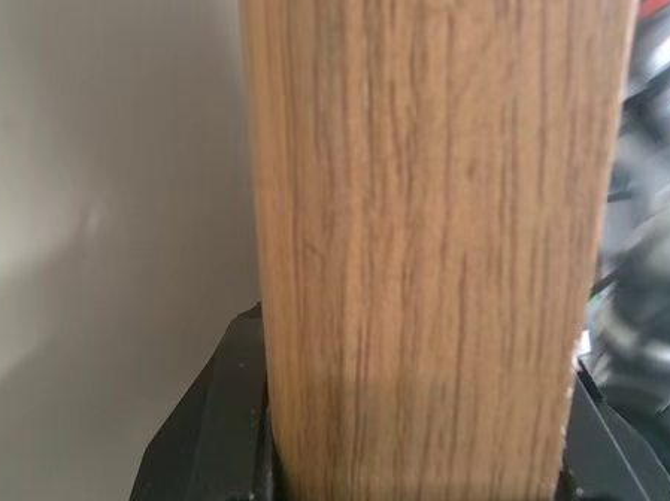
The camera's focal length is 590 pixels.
Depth-wise, the surface at <20, 246> exceeds the surface at <206, 440> by 2.3 centimeters.
The camera depth at the surface at <54, 213> is 8.9 centimeters.
As far as I can tell, the light wood rail at <434, 203> is 4.9 centimeters from the camera.
Of the surface at <300, 357> and the surface at <51, 357>, the one nearer the lens is the surface at <300, 357>.
